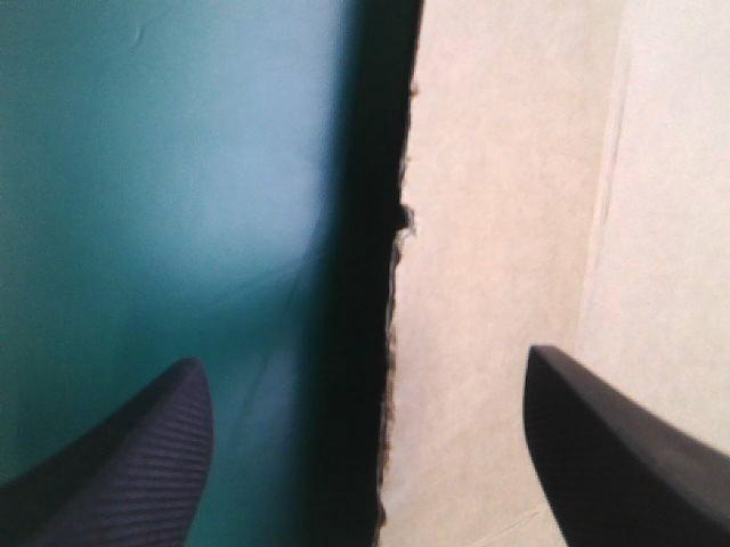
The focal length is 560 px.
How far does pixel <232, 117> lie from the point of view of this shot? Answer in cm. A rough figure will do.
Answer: 15 cm
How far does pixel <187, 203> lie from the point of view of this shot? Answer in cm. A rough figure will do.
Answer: 15 cm
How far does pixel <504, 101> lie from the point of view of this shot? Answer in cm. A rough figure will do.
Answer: 16 cm
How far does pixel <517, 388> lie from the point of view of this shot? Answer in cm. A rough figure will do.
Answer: 18 cm
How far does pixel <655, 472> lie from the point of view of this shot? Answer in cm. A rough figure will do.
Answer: 7 cm
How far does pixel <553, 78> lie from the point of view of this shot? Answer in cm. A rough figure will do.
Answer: 18 cm
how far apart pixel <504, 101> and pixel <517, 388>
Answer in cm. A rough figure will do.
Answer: 9 cm
